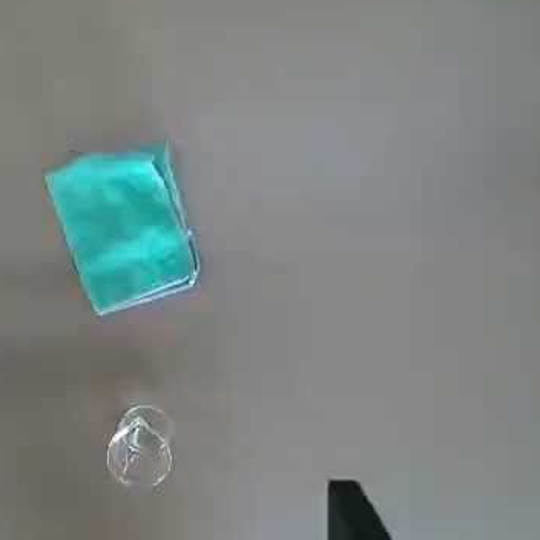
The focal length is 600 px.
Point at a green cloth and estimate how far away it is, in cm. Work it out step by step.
Position in the image: (123, 229)
Edge pixels: (102, 151), (147, 301)
Size in the image = √((147 − 102)² + (301 − 151)²) = 157 px
Physical size ≈ 15.0 cm
Depth = focal length × physical size ÷ size in the image = 600 × 15.0 ÷ 157 = 57.3 cm
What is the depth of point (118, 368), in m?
0.60
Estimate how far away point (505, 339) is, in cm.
59.6
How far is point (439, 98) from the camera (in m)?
0.56
